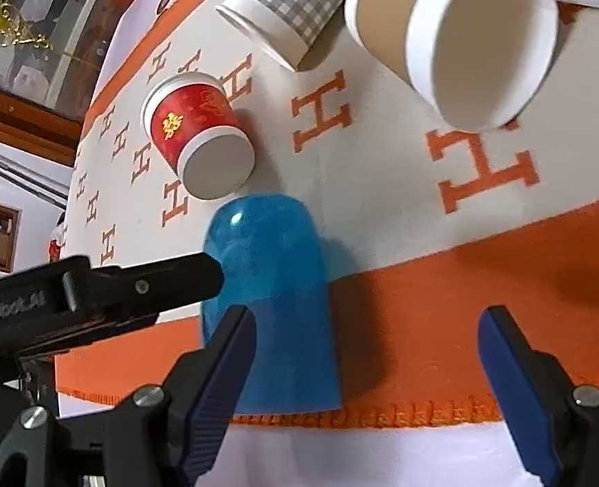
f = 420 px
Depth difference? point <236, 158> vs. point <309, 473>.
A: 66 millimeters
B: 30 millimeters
A
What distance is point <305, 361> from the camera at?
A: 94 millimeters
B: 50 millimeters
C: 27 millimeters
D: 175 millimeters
D
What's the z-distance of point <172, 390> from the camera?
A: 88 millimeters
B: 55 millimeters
A
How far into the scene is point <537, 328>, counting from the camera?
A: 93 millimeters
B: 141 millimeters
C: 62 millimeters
B
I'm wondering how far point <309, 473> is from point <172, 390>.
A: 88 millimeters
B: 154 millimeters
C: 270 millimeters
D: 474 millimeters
B
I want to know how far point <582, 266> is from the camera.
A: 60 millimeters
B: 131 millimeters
B
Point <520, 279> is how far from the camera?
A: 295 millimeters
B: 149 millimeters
B
